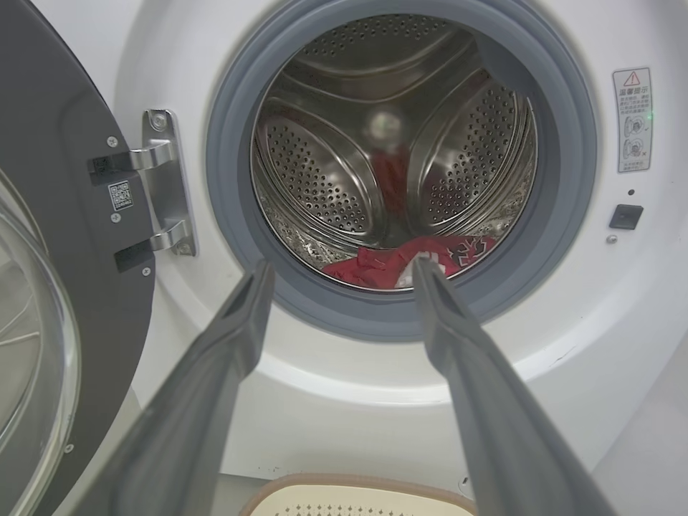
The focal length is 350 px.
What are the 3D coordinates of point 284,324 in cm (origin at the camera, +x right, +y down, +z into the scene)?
(-6.7, 7.5, 40.5)

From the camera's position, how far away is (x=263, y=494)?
1.346 feet

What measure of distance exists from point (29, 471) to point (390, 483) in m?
0.353

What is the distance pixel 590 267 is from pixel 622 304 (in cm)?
4.7

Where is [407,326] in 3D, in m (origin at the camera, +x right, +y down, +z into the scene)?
(0.069, 0.075, 0.387)

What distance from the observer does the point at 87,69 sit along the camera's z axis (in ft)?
0.886

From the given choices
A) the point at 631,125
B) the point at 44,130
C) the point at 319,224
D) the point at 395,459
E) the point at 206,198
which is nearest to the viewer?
the point at 44,130

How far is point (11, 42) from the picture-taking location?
19.0 centimetres

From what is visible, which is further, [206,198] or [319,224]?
[319,224]

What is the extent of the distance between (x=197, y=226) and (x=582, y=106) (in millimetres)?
353

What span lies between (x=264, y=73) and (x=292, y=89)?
378 mm

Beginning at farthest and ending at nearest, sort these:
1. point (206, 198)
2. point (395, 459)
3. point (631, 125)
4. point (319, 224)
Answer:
point (319, 224)
point (395, 459)
point (206, 198)
point (631, 125)

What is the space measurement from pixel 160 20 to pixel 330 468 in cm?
54.8

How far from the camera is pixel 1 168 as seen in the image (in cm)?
20.1

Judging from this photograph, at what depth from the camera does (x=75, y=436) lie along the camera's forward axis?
0.910ft

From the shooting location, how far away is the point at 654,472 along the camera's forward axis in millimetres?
578

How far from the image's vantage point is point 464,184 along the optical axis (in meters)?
0.703

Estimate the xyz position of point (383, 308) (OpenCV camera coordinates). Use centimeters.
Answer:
(4.6, 6.0, 42.1)

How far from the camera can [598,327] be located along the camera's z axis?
343 millimetres

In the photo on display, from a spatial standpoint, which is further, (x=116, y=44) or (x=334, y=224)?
(x=334, y=224)

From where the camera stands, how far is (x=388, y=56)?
1.894 ft

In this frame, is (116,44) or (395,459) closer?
(116,44)

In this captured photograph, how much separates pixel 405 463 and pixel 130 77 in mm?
532
